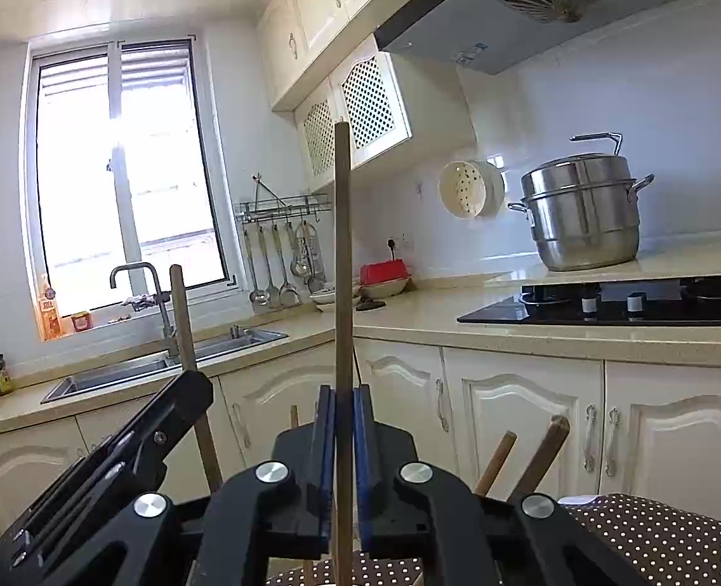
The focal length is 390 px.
Looking at the black hob @ (635, 306) and the steel steamer pot @ (584, 211), the camera sits closer to the black hob.
Of the spot at pixel (192, 32) and the spot at pixel (7, 295), the one sitting further away is the spot at pixel (192, 32).
The camera sees the spot at pixel (26, 466) at a depth of 0.66 m.
From the viewpoint of this photo, the spot at pixel (249, 58) is 1.66 m away.
Seen from the camera, the spot at pixel (66, 66) lies at a depth of 1.21 m.
The distance from the steel steamer pot @ (584, 211) to the black hob @ (635, 306) is 0.22 m.
